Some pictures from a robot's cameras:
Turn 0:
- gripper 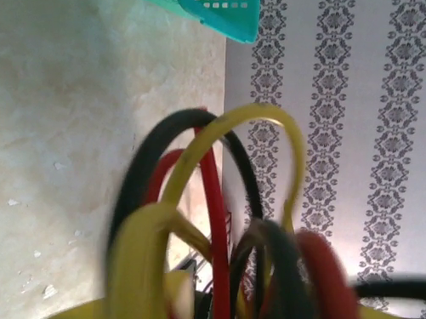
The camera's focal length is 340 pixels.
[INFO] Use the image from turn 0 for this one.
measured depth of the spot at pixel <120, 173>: 39 centimetres
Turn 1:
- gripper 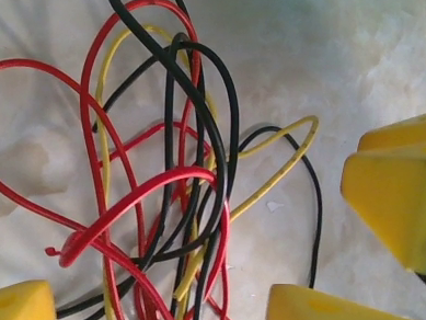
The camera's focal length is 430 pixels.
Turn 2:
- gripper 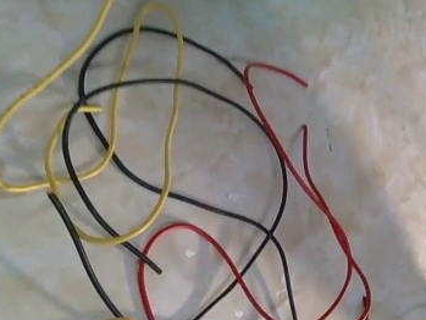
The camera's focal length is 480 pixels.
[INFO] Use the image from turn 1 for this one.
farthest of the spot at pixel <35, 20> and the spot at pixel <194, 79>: the spot at pixel <194, 79>
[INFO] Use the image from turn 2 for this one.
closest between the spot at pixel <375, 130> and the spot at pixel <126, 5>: the spot at pixel <126, 5>
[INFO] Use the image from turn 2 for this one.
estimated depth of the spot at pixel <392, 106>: 47 centimetres
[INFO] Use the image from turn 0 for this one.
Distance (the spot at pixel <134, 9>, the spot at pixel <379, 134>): 52 centimetres
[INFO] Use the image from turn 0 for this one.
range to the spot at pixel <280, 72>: 71 centimetres
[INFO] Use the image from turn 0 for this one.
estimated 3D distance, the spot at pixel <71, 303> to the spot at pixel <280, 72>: 58 centimetres
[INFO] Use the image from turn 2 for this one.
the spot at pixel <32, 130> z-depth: 26 centimetres
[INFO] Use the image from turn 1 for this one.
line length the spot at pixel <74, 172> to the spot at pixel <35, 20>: 7 centimetres
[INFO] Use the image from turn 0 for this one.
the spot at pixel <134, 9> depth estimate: 39 centimetres
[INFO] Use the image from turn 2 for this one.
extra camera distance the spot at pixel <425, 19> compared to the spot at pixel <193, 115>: 22 centimetres
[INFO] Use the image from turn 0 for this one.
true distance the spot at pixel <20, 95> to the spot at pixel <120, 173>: 15 centimetres
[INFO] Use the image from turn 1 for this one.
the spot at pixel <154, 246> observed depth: 20 centimetres
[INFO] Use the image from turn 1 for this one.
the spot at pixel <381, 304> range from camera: 35 centimetres
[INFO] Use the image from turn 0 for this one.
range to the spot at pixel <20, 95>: 26 centimetres
